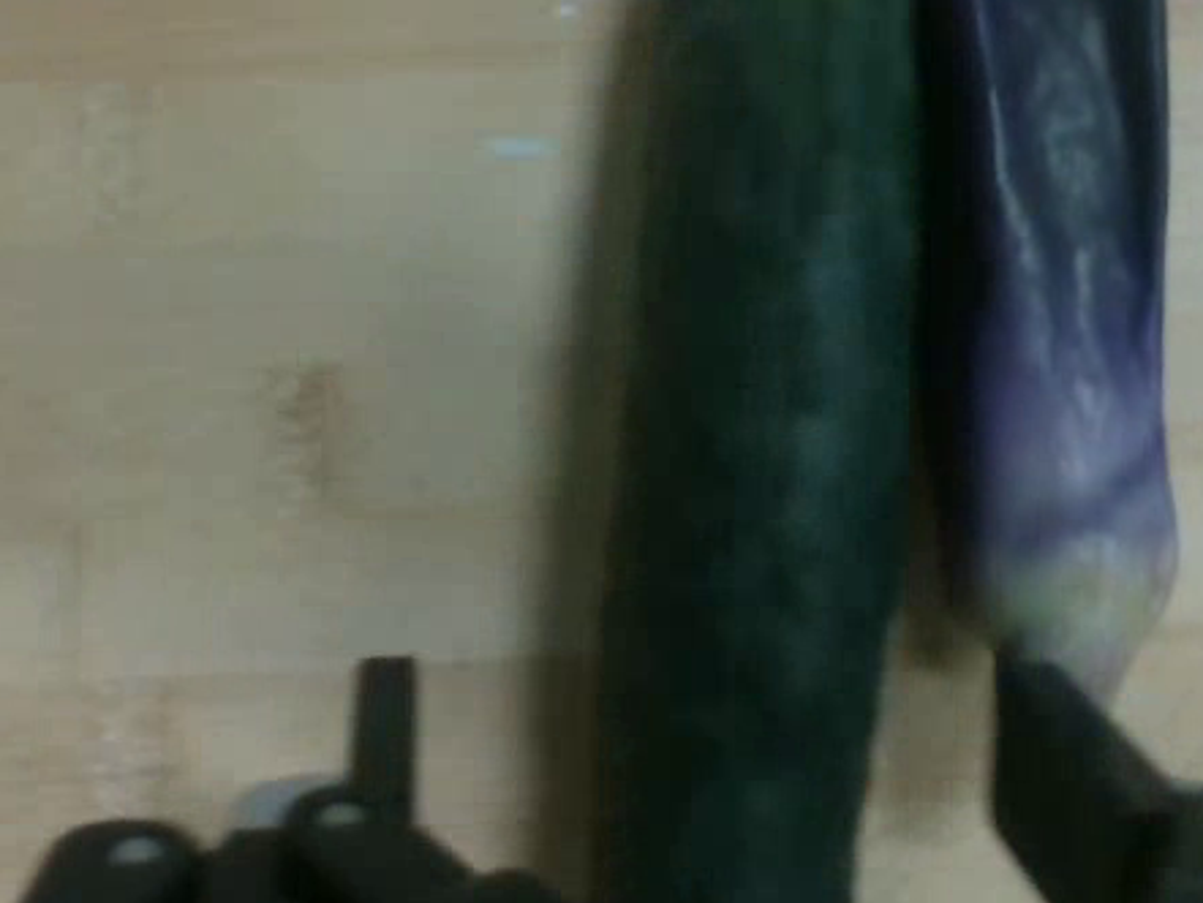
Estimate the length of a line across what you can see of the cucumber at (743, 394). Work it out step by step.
Actual size ≈ 3.9 cm
Edges: (628, 386), (910, 407)
Apparent size = √((910 - 628)² + (407 - 386)²) = 283 px
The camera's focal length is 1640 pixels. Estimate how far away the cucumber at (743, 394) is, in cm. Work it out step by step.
Distance = focal length × actual size / apparent size = 1640 × 3.9 / 283 = 22.6 cm
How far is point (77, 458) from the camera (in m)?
0.26
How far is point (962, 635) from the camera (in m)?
0.25
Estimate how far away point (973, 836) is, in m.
0.25
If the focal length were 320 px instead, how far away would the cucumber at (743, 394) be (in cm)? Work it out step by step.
Distance = focal length × actual size / apparent size = 320 × 3.9 / 283 = 4.4 cm
